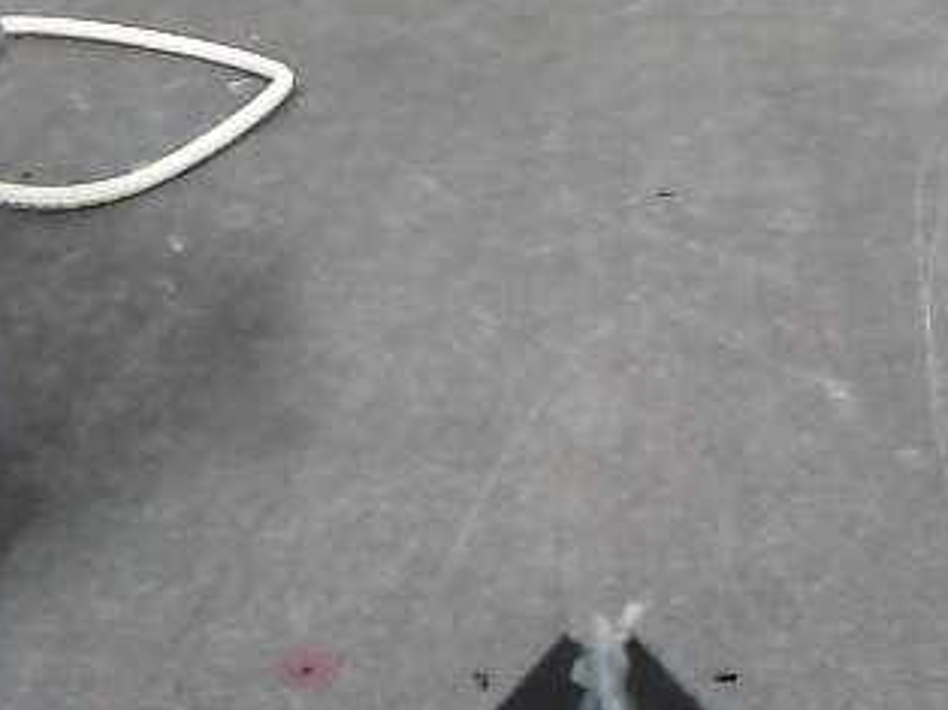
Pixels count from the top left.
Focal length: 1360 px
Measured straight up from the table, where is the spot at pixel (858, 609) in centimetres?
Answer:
0
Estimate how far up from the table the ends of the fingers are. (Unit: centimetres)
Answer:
12
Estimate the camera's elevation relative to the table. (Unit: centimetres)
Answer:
21
